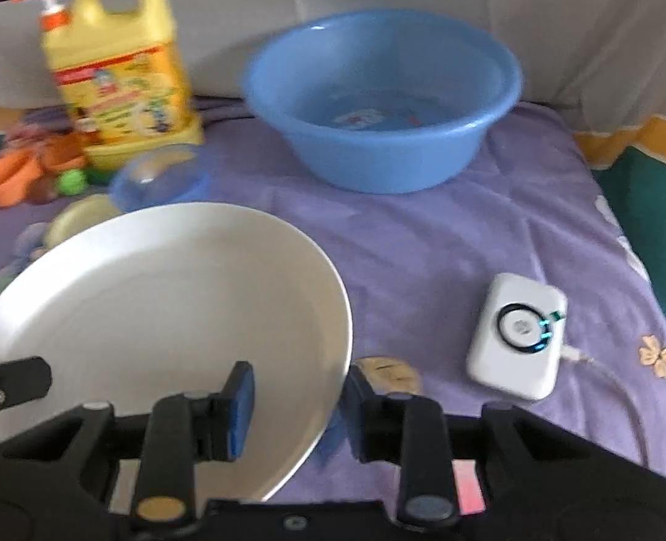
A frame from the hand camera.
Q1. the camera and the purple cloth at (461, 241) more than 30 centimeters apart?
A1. yes

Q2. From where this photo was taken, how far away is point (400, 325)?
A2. Depth: 31.8 centimeters.

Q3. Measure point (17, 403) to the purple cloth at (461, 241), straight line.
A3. Around 33.0 centimeters.

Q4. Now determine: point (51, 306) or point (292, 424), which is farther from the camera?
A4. Point (51, 306) is further away.

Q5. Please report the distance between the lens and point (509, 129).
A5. Approximately 46.9 centimeters.

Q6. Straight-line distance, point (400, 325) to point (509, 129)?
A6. Around 29.0 centimeters, point to point.

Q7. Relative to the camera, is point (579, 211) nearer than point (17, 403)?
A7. no

